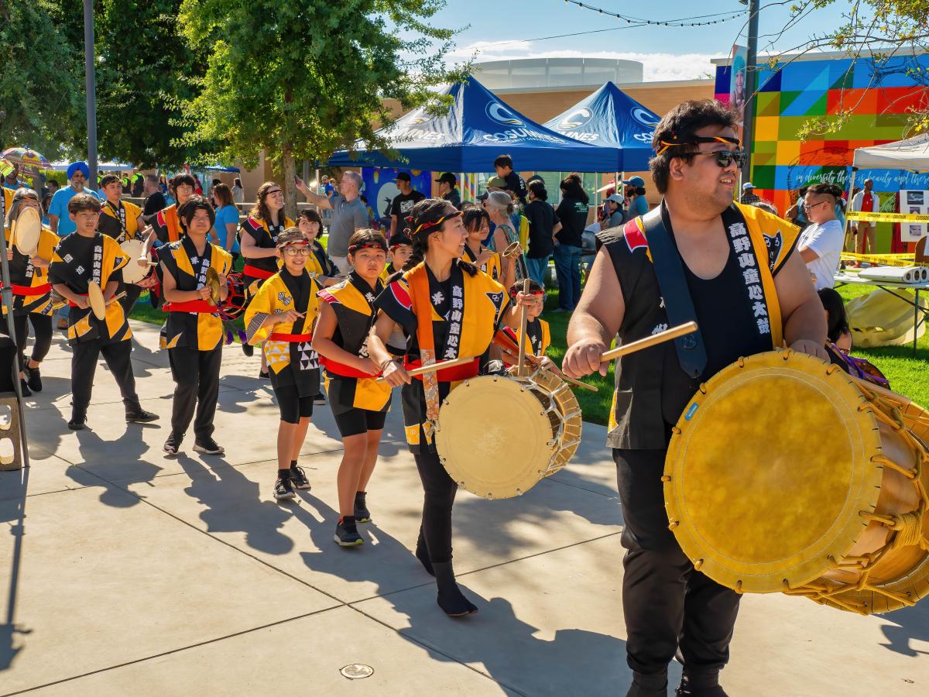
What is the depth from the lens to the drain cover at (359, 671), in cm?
390.6
